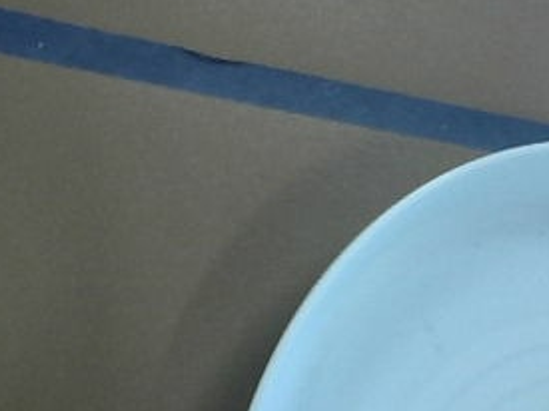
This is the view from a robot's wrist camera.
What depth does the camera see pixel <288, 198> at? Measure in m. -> Pixel <288, 198> appears at a camera distance of 0.200 metres.
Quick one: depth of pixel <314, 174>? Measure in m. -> Seen from the camera, pixel <314, 174> lies at a depth of 0.204 metres.
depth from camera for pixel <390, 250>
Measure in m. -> From the viewpoint of this photo, pixel <390, 250> is 0.188 metres away.
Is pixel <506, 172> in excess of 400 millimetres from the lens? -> nope
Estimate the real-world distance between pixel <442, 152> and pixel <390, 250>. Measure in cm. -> The segment joining pixel <442, 152> and pixel <390, 250> has a length of 3.9 centimetres.
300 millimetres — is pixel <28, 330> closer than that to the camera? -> yep
